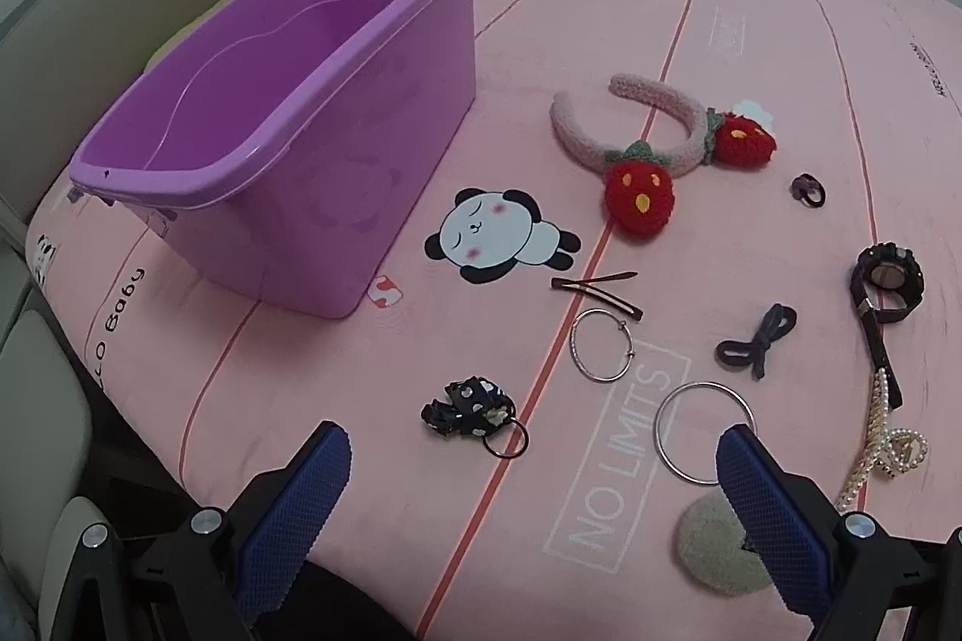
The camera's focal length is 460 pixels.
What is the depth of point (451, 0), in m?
0.316
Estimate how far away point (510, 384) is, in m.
0.303
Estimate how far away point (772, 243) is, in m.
0.351
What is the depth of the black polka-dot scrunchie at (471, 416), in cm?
29.1
